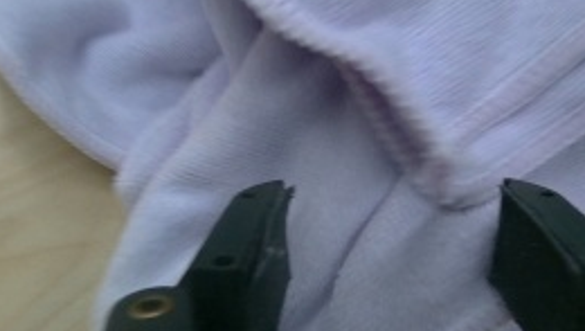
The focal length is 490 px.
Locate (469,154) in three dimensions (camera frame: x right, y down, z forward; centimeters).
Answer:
(3.5, -0.2, 9.2)

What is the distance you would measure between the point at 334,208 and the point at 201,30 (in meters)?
0.099

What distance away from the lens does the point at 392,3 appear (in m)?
0.111

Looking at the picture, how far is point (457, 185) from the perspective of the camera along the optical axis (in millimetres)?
95

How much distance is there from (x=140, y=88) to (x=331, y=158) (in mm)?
91

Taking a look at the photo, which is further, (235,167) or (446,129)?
(235,167)

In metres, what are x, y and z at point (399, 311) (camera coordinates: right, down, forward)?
(0.024, 0.032, 0.105)

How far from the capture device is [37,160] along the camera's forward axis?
0.577 ft

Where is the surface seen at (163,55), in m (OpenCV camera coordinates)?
(-0.045, -0.039, 0.179)

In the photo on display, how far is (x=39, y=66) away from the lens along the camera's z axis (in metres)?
0.166

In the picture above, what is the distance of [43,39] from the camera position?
172 mm

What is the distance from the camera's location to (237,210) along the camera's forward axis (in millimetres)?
92

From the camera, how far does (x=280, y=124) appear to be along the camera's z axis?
0.386 ft

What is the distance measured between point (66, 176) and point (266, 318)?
0.118 m

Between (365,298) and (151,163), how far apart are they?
0.075 metres

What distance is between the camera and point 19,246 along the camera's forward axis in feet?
0.511

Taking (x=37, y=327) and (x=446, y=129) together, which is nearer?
(x=446, y=129)

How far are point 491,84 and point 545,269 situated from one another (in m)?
0.041

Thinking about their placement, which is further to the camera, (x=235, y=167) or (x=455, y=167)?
(x=235, y=167)

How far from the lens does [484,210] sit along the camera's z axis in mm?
98

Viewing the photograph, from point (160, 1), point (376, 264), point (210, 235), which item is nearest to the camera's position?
point (210, 235)

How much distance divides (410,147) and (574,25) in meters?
0.039

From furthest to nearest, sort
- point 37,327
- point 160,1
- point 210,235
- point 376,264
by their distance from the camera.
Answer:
point 160,1
point 37,327
point 376,264
point 210,235
